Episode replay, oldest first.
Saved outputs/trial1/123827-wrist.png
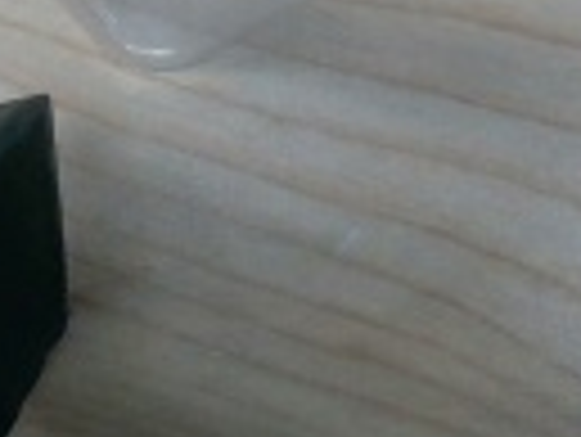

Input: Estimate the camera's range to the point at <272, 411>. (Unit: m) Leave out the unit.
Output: 0.102
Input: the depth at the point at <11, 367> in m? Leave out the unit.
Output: 0.084
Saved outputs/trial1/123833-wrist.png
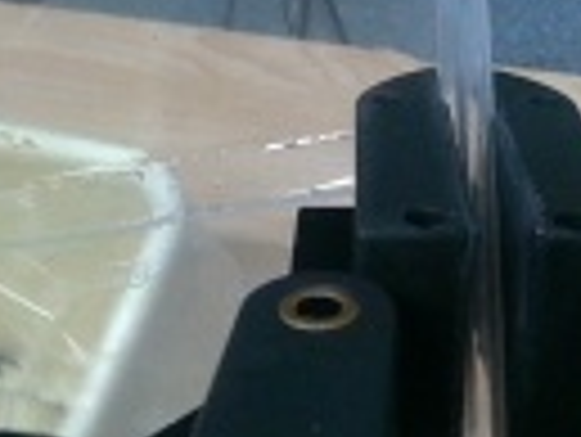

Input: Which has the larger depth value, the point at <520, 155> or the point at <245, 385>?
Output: point at <520, 155>
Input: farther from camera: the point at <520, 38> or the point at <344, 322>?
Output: point at <520, 38>
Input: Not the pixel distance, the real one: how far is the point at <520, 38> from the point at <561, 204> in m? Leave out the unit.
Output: 1.321
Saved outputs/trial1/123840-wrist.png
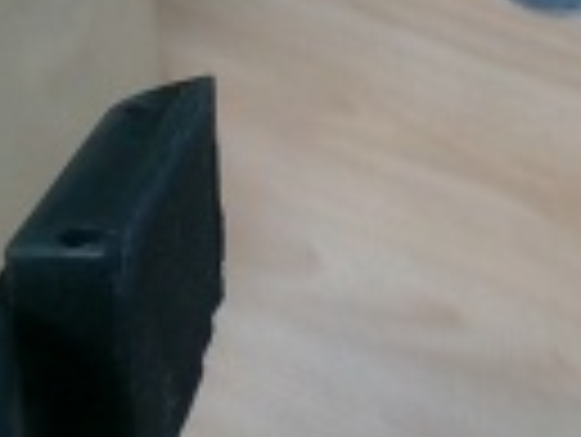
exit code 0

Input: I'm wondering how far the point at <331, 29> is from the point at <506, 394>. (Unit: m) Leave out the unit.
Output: 0.161
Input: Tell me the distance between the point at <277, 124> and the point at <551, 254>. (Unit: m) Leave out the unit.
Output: 0.108
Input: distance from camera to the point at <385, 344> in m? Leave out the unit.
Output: 0.305
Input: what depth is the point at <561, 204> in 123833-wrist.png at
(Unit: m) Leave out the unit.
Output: 0.078
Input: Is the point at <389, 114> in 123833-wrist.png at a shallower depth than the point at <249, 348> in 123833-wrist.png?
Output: no
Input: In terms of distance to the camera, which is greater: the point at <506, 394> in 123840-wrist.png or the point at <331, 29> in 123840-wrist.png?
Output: point at <331, 29> in 123840-wrist.png
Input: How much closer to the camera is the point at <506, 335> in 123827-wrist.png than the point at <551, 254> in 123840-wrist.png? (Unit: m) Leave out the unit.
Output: 0.216
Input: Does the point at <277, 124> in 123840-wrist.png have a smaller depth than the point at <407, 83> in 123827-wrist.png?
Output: no
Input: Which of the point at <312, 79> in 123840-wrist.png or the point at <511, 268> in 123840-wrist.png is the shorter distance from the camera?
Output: point at <511, 268> in 123840-wrist.png
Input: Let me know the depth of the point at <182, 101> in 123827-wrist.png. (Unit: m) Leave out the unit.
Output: 0.115
